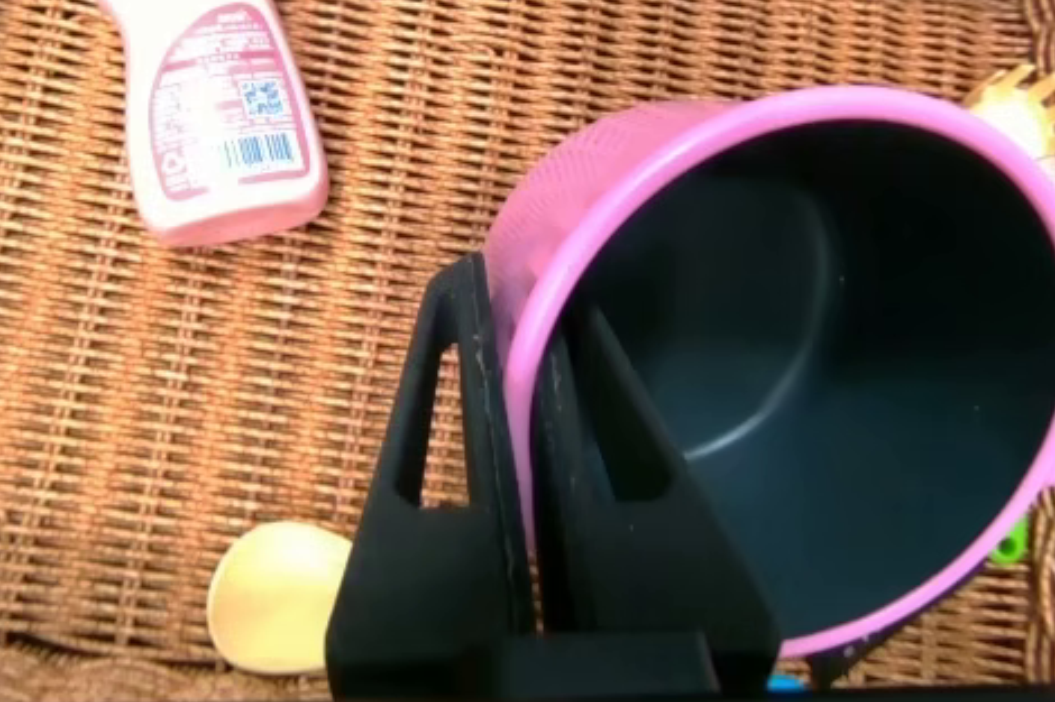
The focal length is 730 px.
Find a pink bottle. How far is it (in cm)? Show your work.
Pixel: (221, 131)
Opposite edges: (126, 84), (287, 52)
Span in pixels = √((287 - 126)² + (84 - 52)²) = 164 px
Real span ≈ 4.6 cm
Distance = focal length · real span / span in pixels = 730 · 4.6 / 164 = 20.5 cm
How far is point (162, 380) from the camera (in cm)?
22.0
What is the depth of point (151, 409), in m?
0.218
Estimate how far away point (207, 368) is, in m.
0.222
